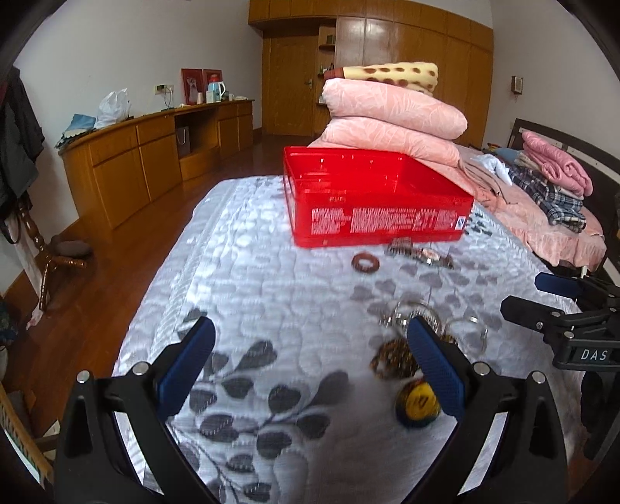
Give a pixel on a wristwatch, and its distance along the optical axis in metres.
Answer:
[424,254], 0.263 metres

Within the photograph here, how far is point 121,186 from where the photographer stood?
1069 millimetres

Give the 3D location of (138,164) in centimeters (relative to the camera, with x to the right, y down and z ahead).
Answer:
(-112.4, -58.7, 115.9)

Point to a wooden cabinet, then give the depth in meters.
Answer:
(154, 154), 1.278 meters

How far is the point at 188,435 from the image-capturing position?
0.338 feet

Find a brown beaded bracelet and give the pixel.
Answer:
[393, 358]

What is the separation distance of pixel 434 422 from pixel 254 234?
0.271 metres

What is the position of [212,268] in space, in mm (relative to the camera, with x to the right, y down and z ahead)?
(-104, 15, 235)

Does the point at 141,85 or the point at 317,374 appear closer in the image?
the point at 317,374

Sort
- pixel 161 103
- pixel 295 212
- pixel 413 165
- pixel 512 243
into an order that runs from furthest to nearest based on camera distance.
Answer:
1. pixel 161 103
2. pixel 413 165
3. pixel 512 243
4. pixel 295 212

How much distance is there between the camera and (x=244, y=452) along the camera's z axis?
0.102 metres

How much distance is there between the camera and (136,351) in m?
0.145

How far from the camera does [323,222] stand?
0.830 feet

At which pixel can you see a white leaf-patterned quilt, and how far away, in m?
(271, 291), 0.215 m

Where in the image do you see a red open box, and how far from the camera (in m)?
(371, 202), 0.246 m

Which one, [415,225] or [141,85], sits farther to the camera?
[141,85]

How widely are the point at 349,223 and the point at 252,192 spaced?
212 mm

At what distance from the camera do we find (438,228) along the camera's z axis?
0.284m

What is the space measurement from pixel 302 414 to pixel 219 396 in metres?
0.057

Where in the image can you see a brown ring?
[365, 263]

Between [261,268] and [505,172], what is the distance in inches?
50.95

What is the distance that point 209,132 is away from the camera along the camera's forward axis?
1.954 m

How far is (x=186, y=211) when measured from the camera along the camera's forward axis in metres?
1.359
